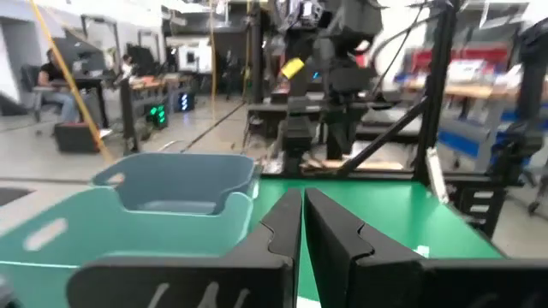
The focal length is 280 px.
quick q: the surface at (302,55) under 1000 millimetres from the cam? yes
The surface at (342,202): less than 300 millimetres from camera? no
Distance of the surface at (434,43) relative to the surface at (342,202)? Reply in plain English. That's roughly 461 millimetres.
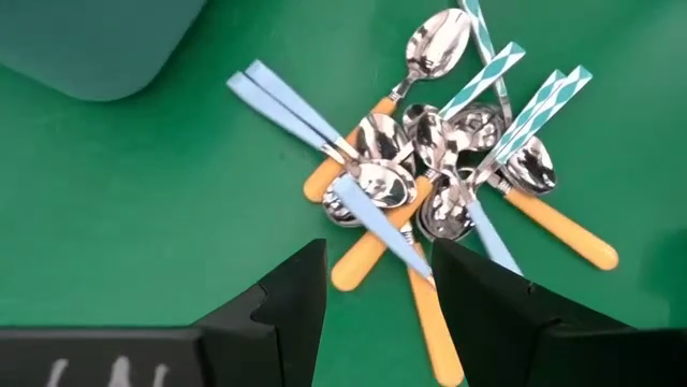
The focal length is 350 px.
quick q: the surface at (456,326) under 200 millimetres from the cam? yes
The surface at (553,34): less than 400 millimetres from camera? yes
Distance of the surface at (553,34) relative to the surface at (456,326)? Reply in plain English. That's roughly 314 millimetres.
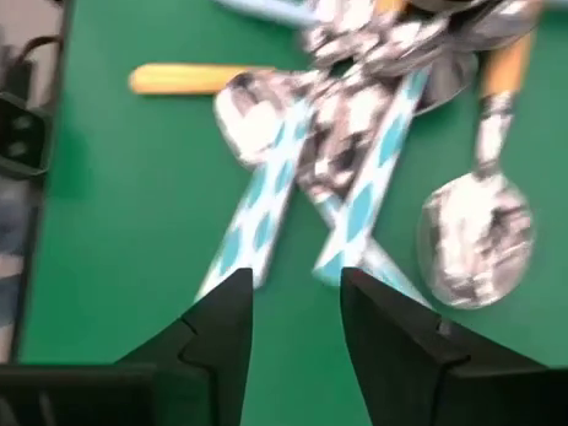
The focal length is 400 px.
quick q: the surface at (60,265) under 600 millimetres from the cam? yes
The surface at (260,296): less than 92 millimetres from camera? no
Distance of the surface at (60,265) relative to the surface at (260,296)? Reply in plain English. That's roughly 134 millimetres.
